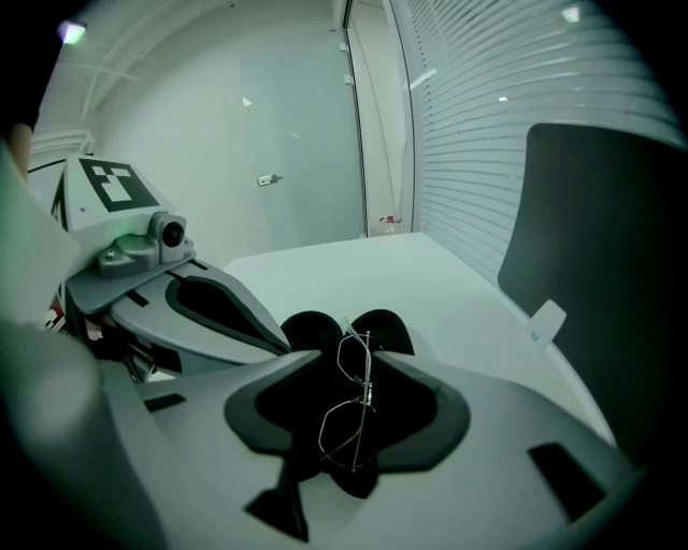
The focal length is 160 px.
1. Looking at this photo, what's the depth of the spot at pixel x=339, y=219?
The z-distance from the camera to the spot at pixel x=339, y=219 is 1.314m.
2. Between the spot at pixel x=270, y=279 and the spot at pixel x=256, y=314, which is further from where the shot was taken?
Of the spot at pixel x=256, y=314 and the spot at pixel x=270, y=279, the camera is farther from the spot at pixel x=270, y=279.
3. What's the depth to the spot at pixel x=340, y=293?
Measured from the camera, the spot at pixel x=340, y=293 is 0.258m away.
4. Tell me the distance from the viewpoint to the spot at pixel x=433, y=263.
Along the camera's viewing axis, the spot at pixel x=433, y=263 is 0.297m out.
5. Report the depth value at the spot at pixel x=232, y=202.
The distance from the camera to the spot at pixel x=232, y=202 is 1.188m.
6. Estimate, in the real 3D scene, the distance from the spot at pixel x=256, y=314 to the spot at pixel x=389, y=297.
Straight-line distance, the spot at pixel x=256, y=314 to the spot at pixel x=389, y=297: 0.187m.
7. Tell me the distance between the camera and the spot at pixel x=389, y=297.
The spot at pixel x=389, y=297 appears at a camera distance of 0.238m.
